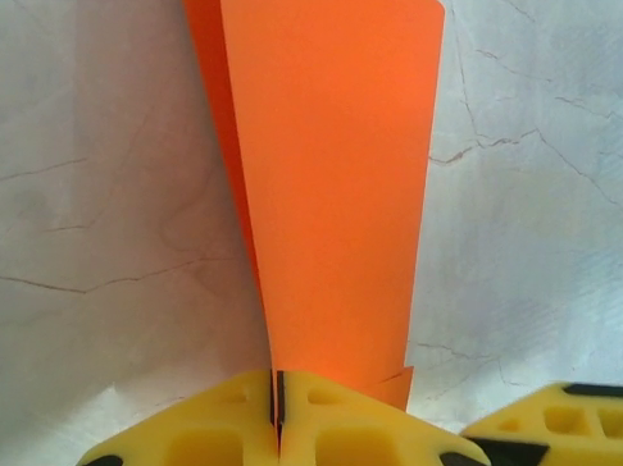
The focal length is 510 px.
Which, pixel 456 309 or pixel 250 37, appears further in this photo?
pixel 456 309

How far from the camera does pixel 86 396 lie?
9.3 centimetres

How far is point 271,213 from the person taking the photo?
0.353ft

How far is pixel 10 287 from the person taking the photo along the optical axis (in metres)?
0.08

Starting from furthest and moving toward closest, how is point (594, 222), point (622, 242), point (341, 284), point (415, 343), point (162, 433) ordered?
point (622, 242), point (594, 222), point (415, 343), point (341, 284), point (162, 433)

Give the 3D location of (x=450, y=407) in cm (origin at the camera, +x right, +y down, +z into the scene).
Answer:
(4.9, 6.2, 18.5)

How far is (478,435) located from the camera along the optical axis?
0.446 ft

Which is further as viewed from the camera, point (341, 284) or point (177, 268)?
point (341, 284)

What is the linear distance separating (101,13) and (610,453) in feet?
0.48

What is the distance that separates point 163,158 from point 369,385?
3.55 inches

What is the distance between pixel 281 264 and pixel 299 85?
3.9 cm

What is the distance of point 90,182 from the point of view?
8.4 centimetres

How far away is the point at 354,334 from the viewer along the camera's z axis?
13.5 cm

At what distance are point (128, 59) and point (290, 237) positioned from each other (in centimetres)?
5.0

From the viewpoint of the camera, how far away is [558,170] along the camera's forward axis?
19.8 centimetres

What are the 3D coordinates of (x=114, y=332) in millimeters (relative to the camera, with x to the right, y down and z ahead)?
(-37, 19, 94)

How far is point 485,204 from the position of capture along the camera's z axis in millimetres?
169

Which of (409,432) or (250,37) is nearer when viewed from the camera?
(409,432)

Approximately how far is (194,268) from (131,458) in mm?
46

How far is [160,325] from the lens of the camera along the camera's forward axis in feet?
0.33

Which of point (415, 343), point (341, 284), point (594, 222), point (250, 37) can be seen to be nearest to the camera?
point (250, 37)

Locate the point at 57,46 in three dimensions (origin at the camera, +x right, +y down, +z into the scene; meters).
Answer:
(-0.041, -0.030, 0.076)
